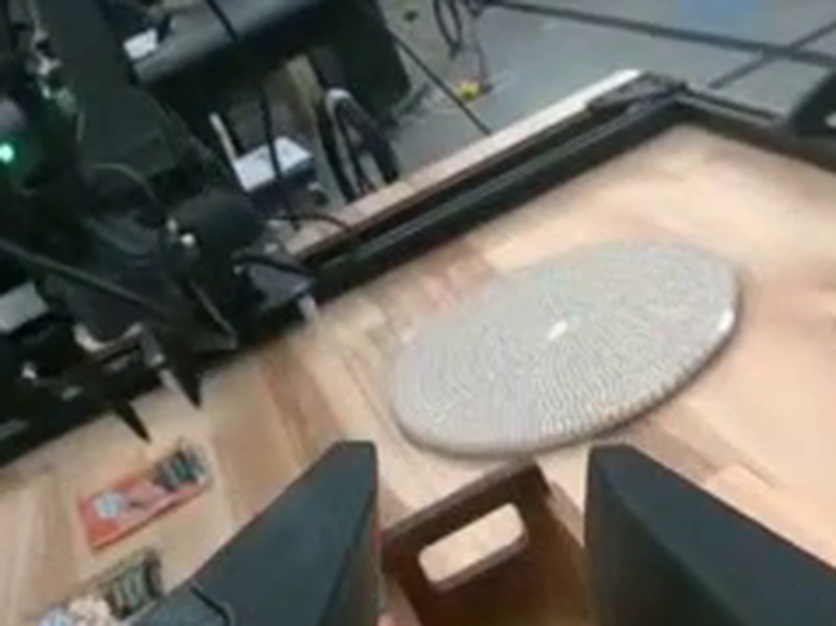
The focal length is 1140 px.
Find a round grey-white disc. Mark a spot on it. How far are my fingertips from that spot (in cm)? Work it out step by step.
Where the fingertips would meet: pixel (485, 481), depth ~ 10.9 cm
Round grey-white disc: pixel (568, 347), depth ~ 60.2 cm
Ahead = object depth - fingertip depth = 60.2 - 10.9 = 49.3 cm
Right of the fingertips ~ 9.2 cm
Down from the fingertips ~ 1.3 cm
Total distance = sqrt(ahead**2 + right**2 + down**2) = sqrt(49.3**2 + 9.2**2 + 1.3**2) = 50.2 cm
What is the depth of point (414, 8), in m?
5.164
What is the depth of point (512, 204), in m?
0.828
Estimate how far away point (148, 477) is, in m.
0.679
